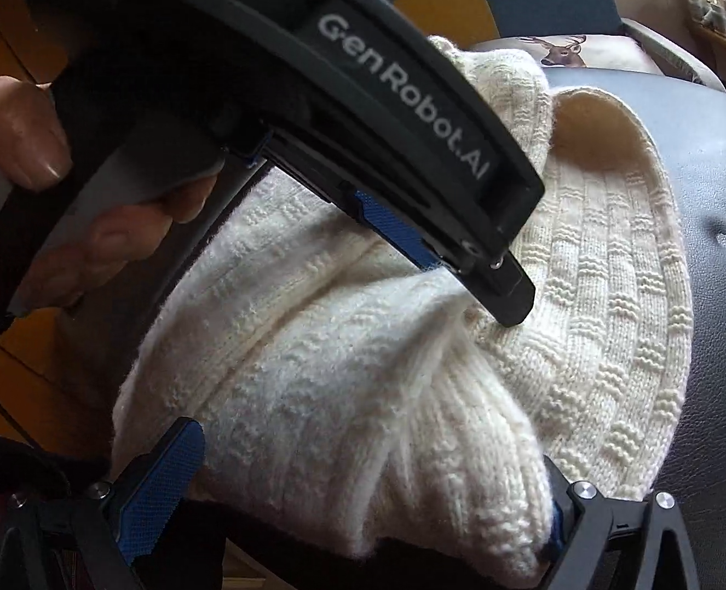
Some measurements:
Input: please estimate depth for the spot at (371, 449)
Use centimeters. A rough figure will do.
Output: 8
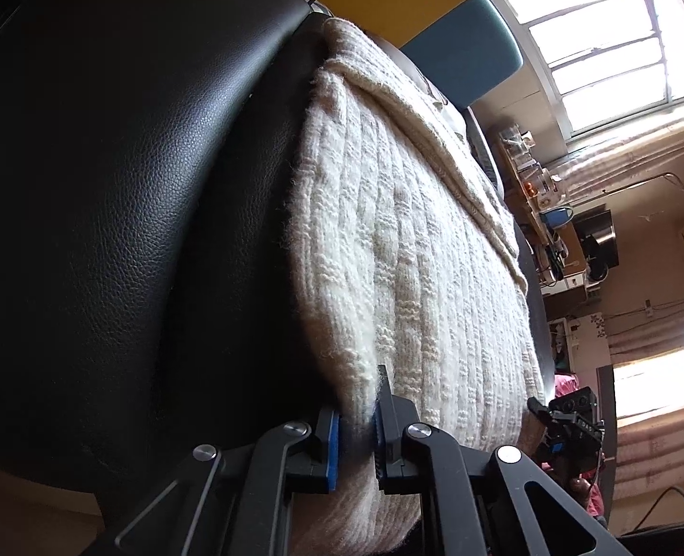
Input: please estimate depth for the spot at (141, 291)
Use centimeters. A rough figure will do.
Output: 9
